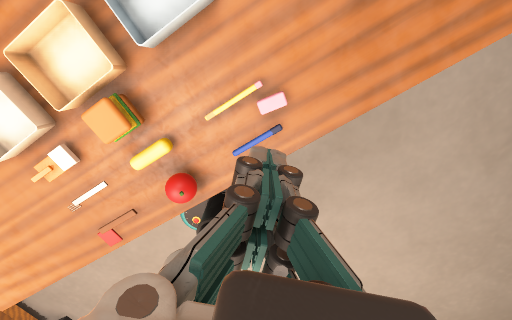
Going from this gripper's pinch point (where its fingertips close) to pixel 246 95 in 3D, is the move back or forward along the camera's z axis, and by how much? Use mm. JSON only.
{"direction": "forward", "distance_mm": 316}

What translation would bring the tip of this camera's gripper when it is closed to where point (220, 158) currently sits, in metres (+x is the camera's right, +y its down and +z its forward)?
(-0.087, -0.023, 0.382)

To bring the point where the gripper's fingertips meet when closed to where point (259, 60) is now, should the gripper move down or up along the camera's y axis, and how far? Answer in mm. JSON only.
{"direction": "up", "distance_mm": 217}

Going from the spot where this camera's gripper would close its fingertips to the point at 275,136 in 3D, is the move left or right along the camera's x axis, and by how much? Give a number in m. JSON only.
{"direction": "right", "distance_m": 0.041}

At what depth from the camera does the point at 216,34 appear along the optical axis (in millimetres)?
431

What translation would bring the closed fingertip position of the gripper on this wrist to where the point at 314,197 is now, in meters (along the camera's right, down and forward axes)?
(0.378, 0.225, 1.318)

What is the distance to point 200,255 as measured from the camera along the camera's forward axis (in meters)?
0.06

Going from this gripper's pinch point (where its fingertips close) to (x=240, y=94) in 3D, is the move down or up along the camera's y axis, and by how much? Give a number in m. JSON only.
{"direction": "up", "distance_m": 0.154}

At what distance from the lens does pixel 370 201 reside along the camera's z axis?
1467 mm

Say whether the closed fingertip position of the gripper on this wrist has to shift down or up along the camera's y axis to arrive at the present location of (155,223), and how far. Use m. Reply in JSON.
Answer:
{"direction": "down", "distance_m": 0.152}

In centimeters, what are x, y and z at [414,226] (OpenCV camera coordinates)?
(108.1, 45.3, 153.4)

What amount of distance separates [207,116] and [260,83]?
0.432 ft

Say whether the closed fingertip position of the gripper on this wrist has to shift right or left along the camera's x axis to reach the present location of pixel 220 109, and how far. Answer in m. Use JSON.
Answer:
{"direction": "left", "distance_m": 0.078}

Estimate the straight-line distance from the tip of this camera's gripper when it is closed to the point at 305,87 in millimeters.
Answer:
372

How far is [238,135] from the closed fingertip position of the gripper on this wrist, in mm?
369

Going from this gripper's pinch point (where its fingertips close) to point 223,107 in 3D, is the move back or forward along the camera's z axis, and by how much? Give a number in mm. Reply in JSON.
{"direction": "forward", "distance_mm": 325}

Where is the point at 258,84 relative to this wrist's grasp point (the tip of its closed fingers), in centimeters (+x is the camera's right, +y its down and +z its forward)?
(0.2, -17.1, 30.4)

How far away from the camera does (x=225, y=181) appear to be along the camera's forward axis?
1.816ft
